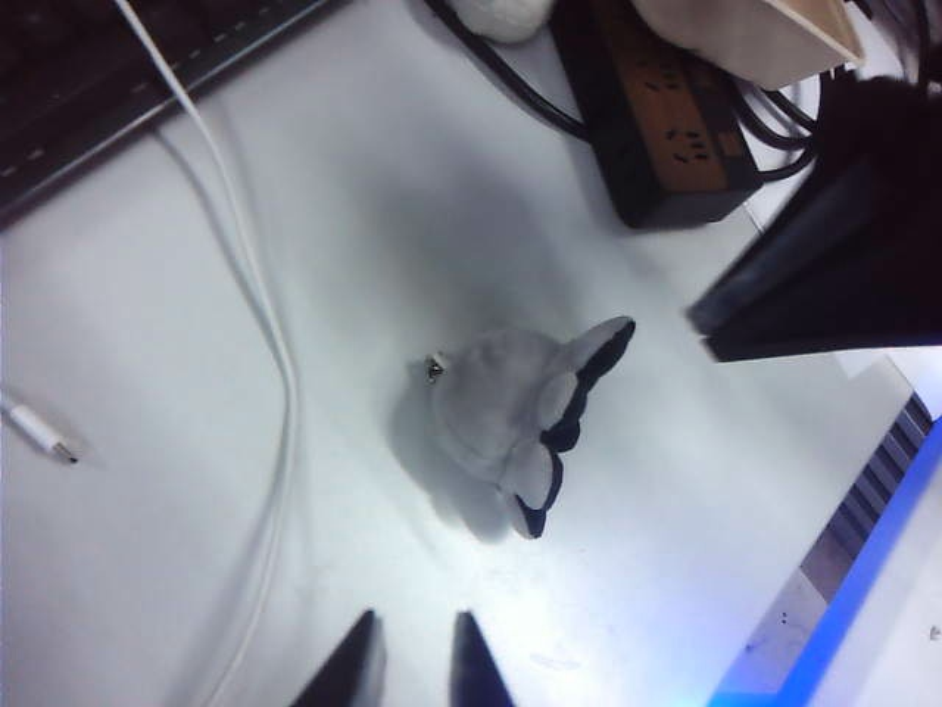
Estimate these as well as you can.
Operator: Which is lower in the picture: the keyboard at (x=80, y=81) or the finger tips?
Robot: The finger tips
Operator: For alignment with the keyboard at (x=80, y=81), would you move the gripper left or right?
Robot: Left
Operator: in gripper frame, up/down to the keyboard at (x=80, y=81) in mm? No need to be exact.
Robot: Up: 50 millimetres
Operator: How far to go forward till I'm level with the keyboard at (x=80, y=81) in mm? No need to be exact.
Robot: 183 millimetres
